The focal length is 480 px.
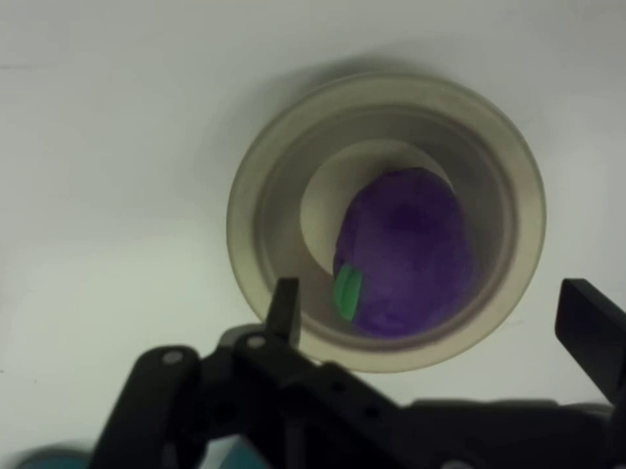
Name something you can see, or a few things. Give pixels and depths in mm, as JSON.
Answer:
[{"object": "tan bowl", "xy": [528, 222], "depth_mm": 238}]

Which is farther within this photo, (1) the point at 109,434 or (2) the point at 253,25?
(2) the point at 253,25

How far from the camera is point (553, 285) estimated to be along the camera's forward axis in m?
0.29

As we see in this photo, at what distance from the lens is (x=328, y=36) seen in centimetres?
23.9

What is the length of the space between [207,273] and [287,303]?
6.39 inches

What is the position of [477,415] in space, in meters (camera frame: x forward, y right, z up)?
(0.092, 0.032, -0.035)

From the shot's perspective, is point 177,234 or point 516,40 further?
point 177,234

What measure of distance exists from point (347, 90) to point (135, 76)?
0.11m

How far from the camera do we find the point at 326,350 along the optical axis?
252 mm

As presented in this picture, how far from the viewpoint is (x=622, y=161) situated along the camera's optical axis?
0.26m

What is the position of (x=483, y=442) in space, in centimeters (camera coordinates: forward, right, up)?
(8.5, 3.1, -3.8)

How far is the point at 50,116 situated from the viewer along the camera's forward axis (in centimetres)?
25.8

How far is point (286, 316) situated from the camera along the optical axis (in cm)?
12.9

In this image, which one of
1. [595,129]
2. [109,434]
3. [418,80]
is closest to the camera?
[109,434]

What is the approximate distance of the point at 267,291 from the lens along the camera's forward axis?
0.806 feet

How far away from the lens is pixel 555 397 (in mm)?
317

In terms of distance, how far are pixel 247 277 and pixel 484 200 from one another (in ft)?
0.42

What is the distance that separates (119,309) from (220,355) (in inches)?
8.08
